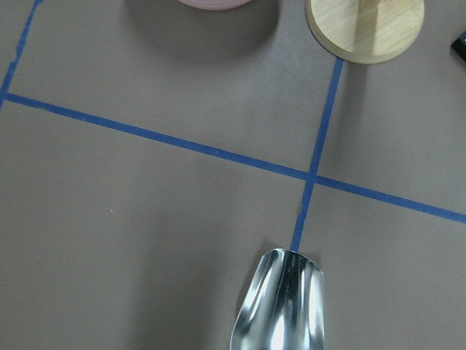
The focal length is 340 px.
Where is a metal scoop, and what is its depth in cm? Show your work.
Pixel: (280, 316)
Opposite edges: (245, 299), (323, 299)
Size in pixels = 323 - 245 = 78 px
Physical size ≈ 8.7 cm
Depth = focal length · physical size / size in pixels = 340 · 8.7 / 78 = 37.9 cm
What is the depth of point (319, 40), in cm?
42.7
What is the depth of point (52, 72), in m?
0.426
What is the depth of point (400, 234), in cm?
39.2
